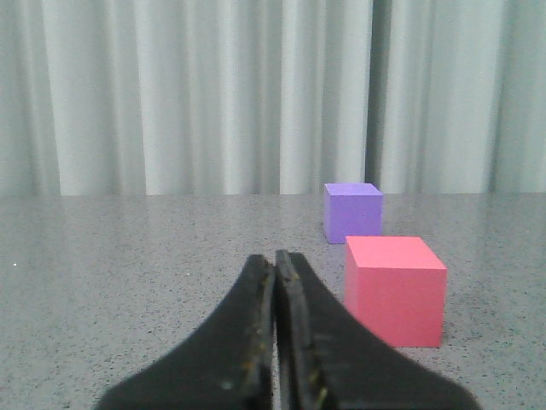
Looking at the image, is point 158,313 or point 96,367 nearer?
point 96,367

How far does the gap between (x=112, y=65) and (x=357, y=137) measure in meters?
0.43

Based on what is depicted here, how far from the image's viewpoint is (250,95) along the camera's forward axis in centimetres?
70.0

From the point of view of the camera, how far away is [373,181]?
750 mm

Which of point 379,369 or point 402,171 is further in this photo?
point 402,171

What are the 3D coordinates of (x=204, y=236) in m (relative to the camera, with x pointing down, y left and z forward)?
(0.062, 0.086, 0.517)

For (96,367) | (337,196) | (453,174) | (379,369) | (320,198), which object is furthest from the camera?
(453,174)

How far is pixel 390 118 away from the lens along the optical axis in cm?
70.6

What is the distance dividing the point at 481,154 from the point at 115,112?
0.63m

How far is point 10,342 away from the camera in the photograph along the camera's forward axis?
304 mm

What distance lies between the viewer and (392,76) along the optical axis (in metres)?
0.69

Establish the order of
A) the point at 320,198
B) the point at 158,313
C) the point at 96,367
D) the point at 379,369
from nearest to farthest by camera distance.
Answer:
the point at 379,369 < the point at 96,367 < the point at 158,313 < the point at 320,198

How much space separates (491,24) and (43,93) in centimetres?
72.9

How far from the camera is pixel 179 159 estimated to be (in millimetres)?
727

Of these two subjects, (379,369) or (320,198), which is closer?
(379,369)

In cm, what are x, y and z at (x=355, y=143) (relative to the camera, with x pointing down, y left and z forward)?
(-7.3, -13.8, 70.9)

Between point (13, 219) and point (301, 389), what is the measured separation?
2.081 ft

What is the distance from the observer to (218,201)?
677 millimetres

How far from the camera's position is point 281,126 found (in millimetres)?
707

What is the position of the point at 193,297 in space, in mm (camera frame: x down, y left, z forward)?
(97, 70, 366)

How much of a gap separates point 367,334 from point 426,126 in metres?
0.72

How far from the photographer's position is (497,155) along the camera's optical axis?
75.8cm

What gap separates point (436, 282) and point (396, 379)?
0.24 m
